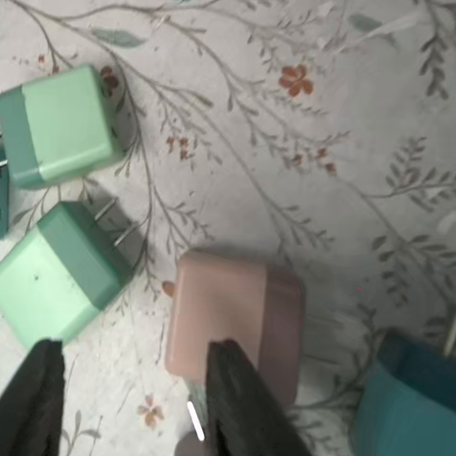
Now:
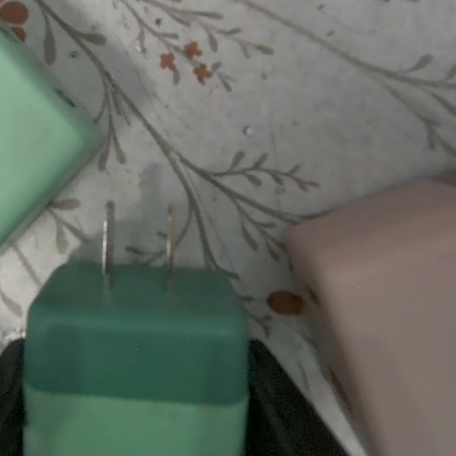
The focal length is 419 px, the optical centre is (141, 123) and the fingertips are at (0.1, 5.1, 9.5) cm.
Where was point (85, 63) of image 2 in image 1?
[132, 121]
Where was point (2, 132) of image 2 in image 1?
[81, 133]
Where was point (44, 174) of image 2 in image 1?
[88, 159]
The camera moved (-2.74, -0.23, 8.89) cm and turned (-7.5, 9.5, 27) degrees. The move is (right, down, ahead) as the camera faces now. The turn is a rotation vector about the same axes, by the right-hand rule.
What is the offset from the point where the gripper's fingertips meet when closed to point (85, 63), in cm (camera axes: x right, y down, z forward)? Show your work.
In image 1: (132, 121)
Lens distortion: small
Without the rotation = (132, 121) rotated by (7.5, -9.5, -27) degrees = (51, 88)
Shift in x = 51 - 85 = -34 px
Pixels from centre = 51 - 141 = -90 px
Depth = (focal length * move right - pixels from centre * move ahead) / shift = (419 * (-2.74) - (-90) * 8.89) / (-34) = (-1148.06 - (-800.1)) / (-34) = -347.96 / (-34) = 10.2 cm
Right of the camera = (x - centre x) * depth / focal length = (85 - 141) * 10.2 / 419 = -1.4 cm
Down from the camera = (y - centre y) * depth / focal length = (63 - 123) * 10.2 / 419 = -1.5 cm
Offset = (right, down, depth) - fingertips = (-1.4, -1.5, 10.2) - (0.1, 5.1, 9.5) = (-1.5, -6.6, 0.7) cm
Would closing now pinch that exact spot? no
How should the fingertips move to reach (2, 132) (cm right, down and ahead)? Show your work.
In image 1: (81, 133)
Lens distortion: small, but non-square pixels can throw off triangulation
Estimated depth ~ 7.7 cm
Right of the camera = (x - centre x) * depth / focal length = (2 - 141) * 7.7 / 419 = -2.6 cm
Down from the camera = (y - centre y) * depth / focal length = (132 - 123) * 7.7 / 419 = 0.2 cm
Offset = (right, down, depth) - fingertips = (-2.6, 0.2, 7.7) - (0.1, 5.1, 9.5) = (-2.7, -4.9, -1.8) cm
Would closing now pinch that exact spot? no
